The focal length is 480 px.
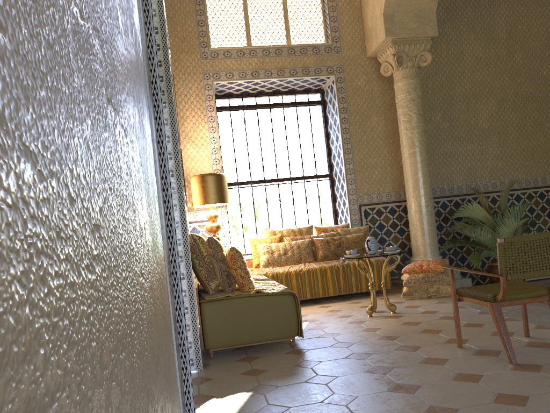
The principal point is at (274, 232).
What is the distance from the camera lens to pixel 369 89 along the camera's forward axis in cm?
1115

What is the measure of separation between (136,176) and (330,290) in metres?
8.61

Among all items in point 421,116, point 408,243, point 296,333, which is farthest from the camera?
point 408,243

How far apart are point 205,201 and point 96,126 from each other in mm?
8776

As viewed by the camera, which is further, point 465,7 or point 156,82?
point 465,7

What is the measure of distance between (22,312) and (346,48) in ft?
38.5

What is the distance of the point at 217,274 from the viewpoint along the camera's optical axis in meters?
6.15

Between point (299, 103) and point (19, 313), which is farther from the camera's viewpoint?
point (299, 103)

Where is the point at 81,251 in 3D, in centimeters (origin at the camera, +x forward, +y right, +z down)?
(51, -21, 2)

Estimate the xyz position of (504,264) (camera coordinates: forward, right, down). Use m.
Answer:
(4.55, 2.20, 0.30)

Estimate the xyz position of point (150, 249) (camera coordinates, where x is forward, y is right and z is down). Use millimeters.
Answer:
(1253, -329, 44)

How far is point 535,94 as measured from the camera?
1186 centimetres

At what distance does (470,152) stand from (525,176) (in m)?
1.57

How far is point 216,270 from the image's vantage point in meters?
6.14

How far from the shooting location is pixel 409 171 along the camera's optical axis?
34.3 feet

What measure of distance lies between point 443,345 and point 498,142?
314 inches

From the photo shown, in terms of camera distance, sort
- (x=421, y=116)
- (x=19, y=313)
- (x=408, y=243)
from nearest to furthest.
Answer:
(x=19, y=313)
(x=421, y=116)
(x=408, y=243)

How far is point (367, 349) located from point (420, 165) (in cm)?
588

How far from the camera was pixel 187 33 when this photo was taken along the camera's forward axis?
10489mm

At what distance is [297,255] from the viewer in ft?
32.7

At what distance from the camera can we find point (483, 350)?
509 centimetres

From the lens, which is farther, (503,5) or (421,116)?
(503,5)

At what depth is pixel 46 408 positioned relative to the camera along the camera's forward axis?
353mm
